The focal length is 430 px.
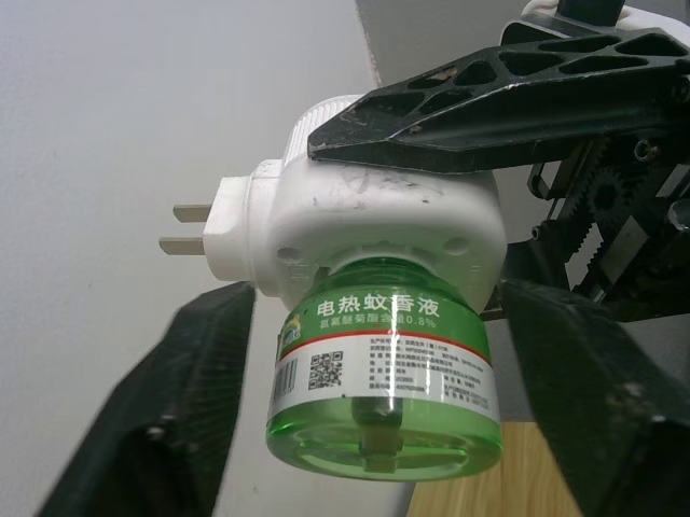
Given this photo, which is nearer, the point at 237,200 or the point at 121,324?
the point at 237,200

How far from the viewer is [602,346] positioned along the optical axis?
6.7cm

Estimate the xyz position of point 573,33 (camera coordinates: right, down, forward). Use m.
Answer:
(0.060, -0.058, 0.110)

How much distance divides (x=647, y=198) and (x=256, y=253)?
9.0 cm

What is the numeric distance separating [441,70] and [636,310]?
82 millimetres

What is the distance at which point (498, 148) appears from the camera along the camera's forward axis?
0.083 m

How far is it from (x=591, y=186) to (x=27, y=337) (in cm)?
28.1

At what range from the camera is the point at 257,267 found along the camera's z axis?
0.094 metres

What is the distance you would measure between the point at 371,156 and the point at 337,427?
0.170 ft

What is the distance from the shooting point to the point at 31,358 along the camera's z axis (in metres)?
0.238

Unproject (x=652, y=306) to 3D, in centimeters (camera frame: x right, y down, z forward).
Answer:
(8.2, 1.3, 11.1)

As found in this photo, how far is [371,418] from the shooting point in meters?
0.069

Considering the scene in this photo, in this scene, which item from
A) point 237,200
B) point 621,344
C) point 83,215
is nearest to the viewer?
point 621,344

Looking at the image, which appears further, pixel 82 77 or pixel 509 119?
pixel 82 77

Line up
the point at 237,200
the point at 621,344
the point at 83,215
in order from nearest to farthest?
the point at 621,344, the point at 237,200, the point at 83,215

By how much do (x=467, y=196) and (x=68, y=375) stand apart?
267 millimetres

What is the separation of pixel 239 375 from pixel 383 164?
0.165ft

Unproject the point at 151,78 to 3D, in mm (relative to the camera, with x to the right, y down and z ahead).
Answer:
(-159, -149, 354)

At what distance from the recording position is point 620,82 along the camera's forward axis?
81 millimetres

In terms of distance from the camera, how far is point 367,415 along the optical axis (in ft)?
0.226

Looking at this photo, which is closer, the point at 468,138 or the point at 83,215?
the point at 468,138

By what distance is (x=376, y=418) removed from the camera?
0.069m

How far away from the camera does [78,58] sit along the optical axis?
11.60 inches
